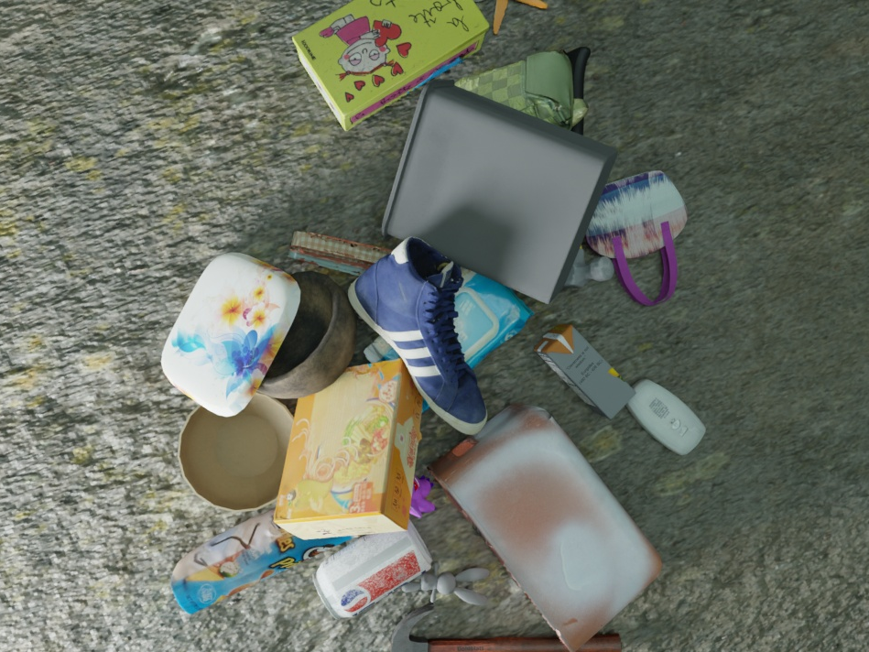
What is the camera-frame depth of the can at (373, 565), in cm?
105.0
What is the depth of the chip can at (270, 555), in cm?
104.4
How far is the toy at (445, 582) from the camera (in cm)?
108.1
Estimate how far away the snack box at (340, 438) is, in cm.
99.4
